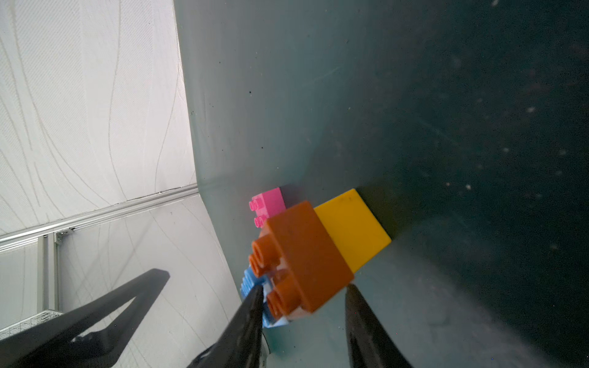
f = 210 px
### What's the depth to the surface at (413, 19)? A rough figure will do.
Approximately 7 cm.

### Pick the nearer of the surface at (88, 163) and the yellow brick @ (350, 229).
The yellow brick @ (350, 229).

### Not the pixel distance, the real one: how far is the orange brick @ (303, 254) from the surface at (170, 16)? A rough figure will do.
Approximately 56 cm.

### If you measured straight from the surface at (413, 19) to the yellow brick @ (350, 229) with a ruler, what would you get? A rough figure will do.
Approximately 8 cm.

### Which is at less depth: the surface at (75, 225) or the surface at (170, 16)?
The surface at (170, 16).

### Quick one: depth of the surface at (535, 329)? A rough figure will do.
Approximately 7 cm.

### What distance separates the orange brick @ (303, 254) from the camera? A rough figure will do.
Approximately 8 cm.

